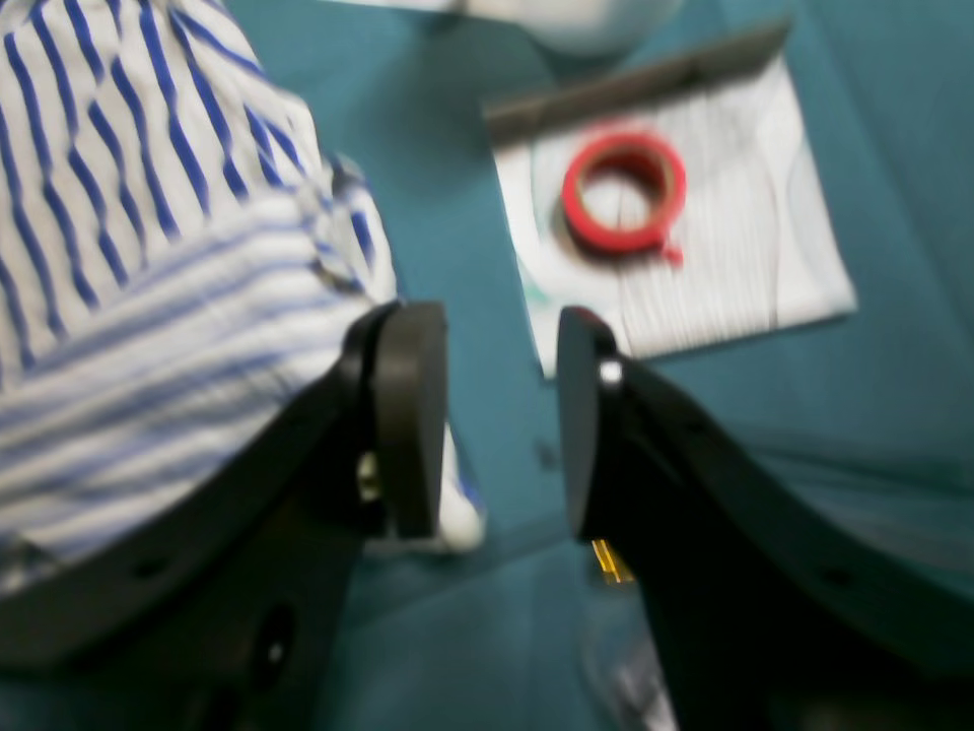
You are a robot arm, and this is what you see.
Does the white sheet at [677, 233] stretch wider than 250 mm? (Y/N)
N
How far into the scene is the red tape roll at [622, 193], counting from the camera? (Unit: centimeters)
22.2 cm
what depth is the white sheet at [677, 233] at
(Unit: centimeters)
22.0 cm
